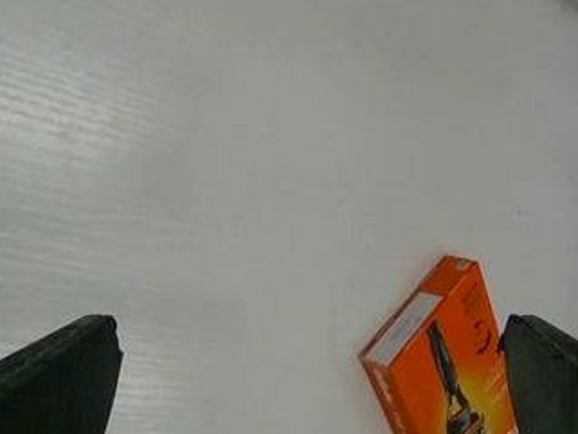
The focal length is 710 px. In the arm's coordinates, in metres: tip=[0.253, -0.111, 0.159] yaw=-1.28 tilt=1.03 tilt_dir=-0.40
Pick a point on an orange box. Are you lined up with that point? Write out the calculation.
Orange box: pixel (434, 366)
Where the gripper would land if it went straight down: (14, 248)
Offset right in the picture: about 0.235 m
Offset up in the picture: about -0.101 m
Picture right, in the arm's axes = (cos(yaw), sin(yaw)) = (cos(-1.28), sin(-1.28)) = (0.287, -0.958)
Picture up, in the arm's axes = (-sin(yaw), cos(yaw)) = (0.958, 0.287)
Move = offset right * picture right + offset up * picture up = 0.235 * (0.287, -0.958) + (-0.101) * (0.958, 0.287) = (-0.029, -0.254) m
New position = tip + move = (0.253, -0.111) + (-0.029, -0.254) = (0.224, -0.365) m
Length of the move = sqrt((-0.029)^2 + (-0.254)^2) = 0.256 m
Lined up (within 0.02 m)? 0.256 >= 0.02, so no
